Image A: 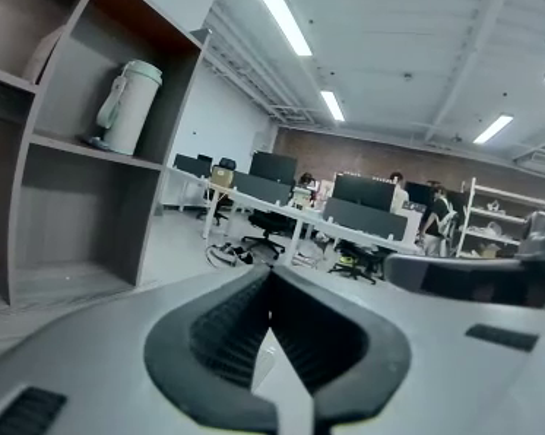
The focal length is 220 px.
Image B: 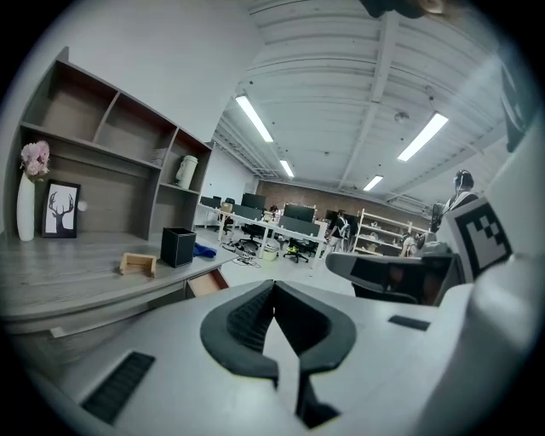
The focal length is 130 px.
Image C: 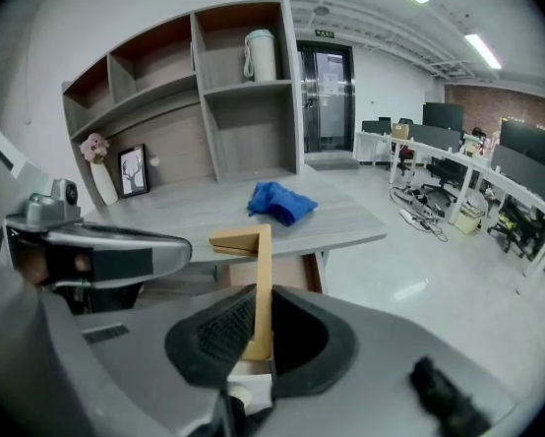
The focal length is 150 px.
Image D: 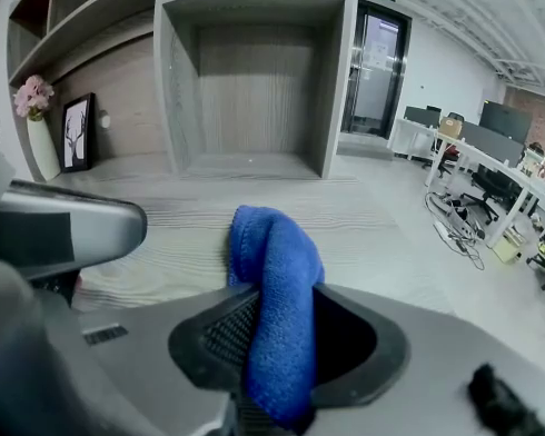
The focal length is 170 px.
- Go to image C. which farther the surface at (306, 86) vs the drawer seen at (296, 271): the surface at (306, 86)
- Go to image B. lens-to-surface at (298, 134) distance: 2.560 m
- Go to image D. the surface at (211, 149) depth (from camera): 0.358 m
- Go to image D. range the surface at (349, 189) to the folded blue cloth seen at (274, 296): 0.207 m
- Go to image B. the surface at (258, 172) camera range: 5.133 m
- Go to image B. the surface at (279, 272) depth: 2.185 m
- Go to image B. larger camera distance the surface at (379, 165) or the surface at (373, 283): the surface at (379, 165)
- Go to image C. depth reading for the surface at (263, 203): 0.266 m
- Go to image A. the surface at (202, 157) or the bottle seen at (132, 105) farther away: the surface at (202, 157)
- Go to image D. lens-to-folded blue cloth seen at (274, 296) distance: 0.091 m
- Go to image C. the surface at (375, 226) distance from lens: 0.210 m
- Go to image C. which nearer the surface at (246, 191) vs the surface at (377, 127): the surface at (246, 191)
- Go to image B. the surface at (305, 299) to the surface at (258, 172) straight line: 5.442 m
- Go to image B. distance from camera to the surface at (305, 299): 0.071 m
